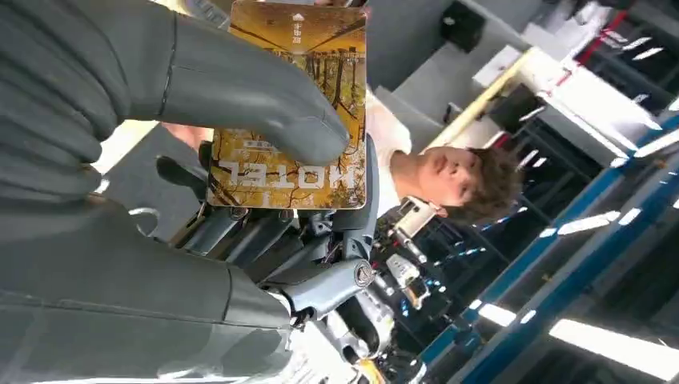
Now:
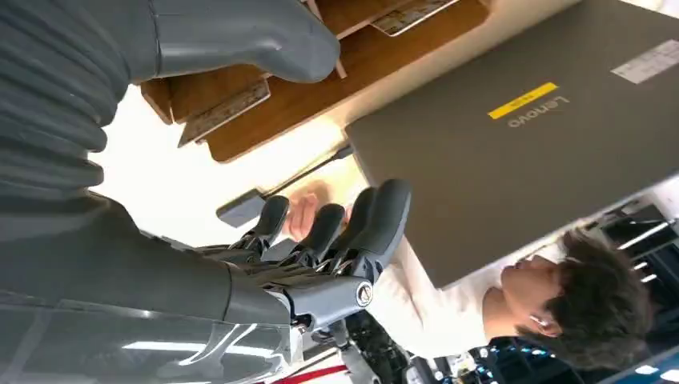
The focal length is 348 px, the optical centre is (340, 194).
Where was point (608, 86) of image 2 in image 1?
out of view
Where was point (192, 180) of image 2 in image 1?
out of view
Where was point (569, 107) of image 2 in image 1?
out of view
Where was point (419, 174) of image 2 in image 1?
out of view
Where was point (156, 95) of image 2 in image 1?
out of view
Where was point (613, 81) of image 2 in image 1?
out of view
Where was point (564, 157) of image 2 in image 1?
out of view
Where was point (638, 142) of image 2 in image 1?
out of view
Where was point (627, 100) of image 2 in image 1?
out of view
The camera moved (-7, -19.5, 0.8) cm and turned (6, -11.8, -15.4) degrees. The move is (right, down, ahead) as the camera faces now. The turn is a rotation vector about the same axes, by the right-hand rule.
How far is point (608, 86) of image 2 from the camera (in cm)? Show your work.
Match in image 1: out of view, so can't triangulate
Estimated depth ≈ 34.0 cm
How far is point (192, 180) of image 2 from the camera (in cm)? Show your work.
Match in image 1: out of view, so can't triangulate
Estimated depth ≈ 43.2 cm
